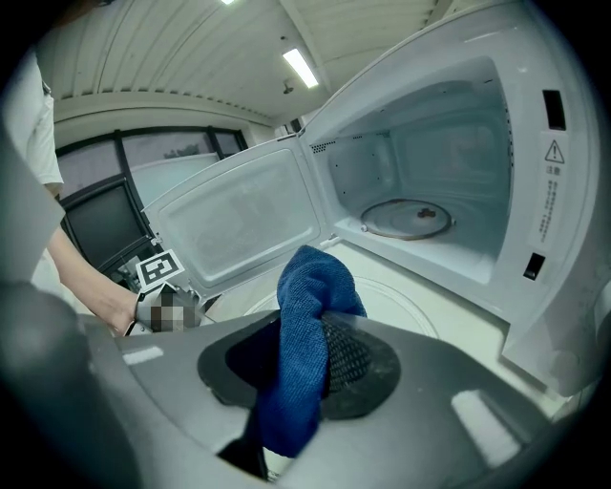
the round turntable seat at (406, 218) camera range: 10 in.
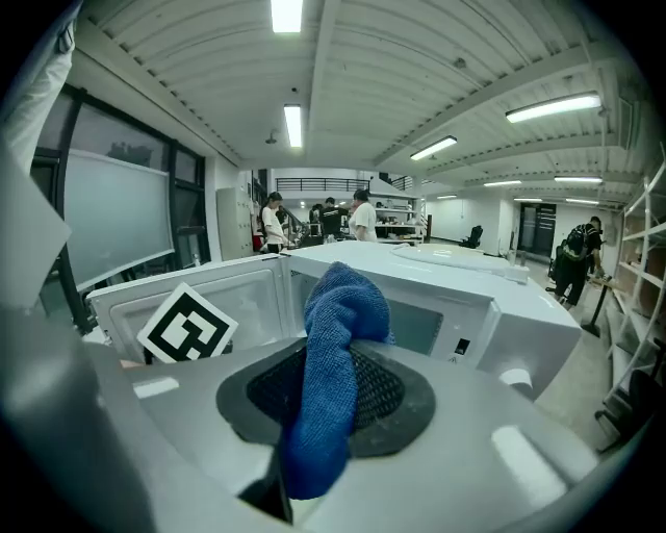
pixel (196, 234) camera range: 95 in.
